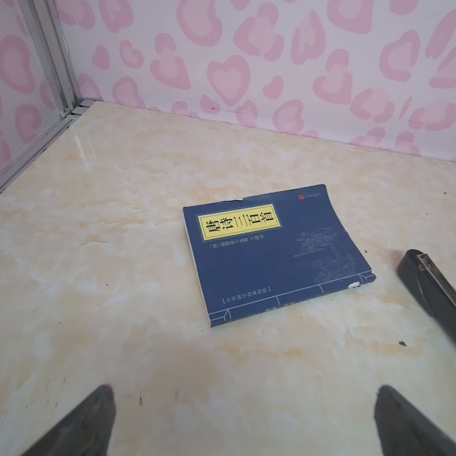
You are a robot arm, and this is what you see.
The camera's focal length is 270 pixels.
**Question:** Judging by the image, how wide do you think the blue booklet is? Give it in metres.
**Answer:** 0.128 meters.

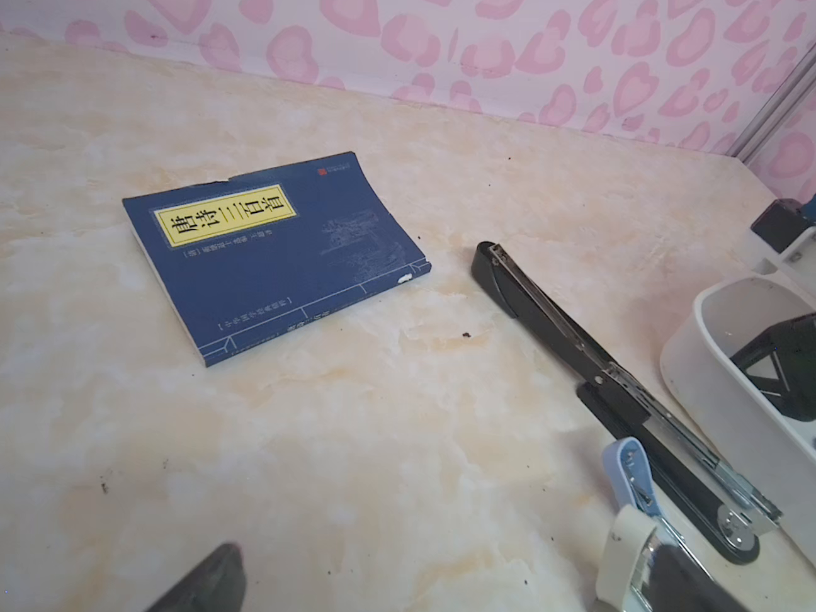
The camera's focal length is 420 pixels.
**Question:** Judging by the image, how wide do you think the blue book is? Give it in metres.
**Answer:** 0.179 meters.

